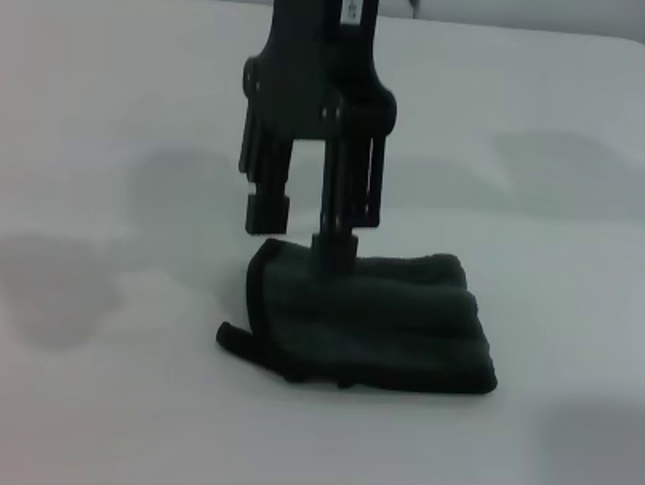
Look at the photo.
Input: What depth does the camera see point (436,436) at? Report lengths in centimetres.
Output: 40.4 cm
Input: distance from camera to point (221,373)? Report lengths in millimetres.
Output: 435 mm
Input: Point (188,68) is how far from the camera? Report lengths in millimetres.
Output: 744 mm
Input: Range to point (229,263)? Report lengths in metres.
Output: 0.513 m
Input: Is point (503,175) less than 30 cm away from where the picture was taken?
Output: no
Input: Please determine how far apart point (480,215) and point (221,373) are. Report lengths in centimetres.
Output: 20.5 cm
